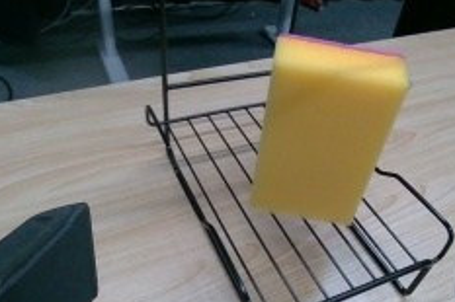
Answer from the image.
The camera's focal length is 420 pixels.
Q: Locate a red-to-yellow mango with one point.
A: I don't see any red-to-yellow mango in this image.
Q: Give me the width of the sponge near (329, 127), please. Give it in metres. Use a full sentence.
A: The sponge near (329, 127) is approximately 0.068 metres in width.
